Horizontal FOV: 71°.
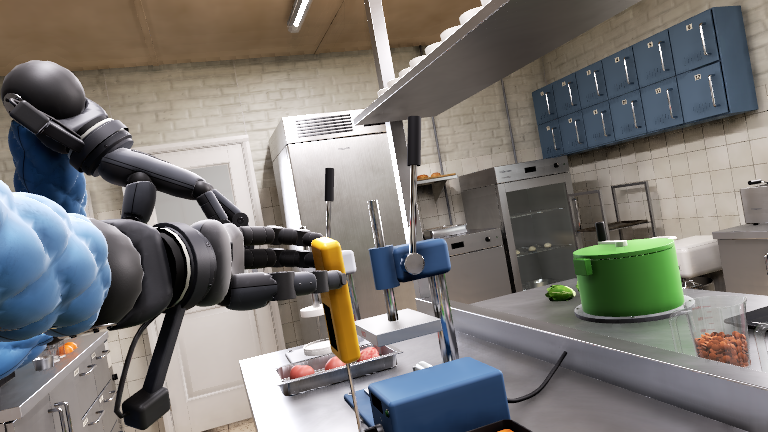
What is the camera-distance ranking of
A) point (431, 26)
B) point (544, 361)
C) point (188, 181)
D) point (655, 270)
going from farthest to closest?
point (431, 26) > point (655, 270) > point (544, 361) > point (188, 181)

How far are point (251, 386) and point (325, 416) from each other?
402 mm

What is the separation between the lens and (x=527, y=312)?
1746 millimetres

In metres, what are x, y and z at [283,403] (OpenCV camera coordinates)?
(-0.236, 0.440, 1.258)

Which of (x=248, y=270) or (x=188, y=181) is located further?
(x=248, y=270)

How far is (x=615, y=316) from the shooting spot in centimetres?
145.9

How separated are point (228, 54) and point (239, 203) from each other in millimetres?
1101

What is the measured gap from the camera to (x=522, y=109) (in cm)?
485.9

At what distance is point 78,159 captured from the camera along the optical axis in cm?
53.1

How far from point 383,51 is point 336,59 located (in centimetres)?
251.5

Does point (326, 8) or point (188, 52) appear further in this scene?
point (188, 52)

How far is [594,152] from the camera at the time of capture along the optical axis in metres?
4.508

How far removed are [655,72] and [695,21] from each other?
1.307 feet

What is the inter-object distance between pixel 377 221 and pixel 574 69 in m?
4.028

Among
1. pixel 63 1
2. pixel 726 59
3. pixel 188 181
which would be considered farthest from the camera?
pixel 726 59

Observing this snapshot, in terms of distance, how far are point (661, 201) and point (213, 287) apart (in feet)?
13.605

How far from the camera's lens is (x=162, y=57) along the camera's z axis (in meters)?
3.777

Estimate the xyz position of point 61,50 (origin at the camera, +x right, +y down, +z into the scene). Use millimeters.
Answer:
(-2014, -1034, 3352)

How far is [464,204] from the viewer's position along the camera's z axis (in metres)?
4.558

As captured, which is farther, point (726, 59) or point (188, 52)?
point (188, 52)

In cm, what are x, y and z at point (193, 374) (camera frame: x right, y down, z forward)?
(-134.4, 111.8, 378.7)

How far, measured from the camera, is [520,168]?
4.075 m

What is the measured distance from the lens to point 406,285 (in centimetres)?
354.2
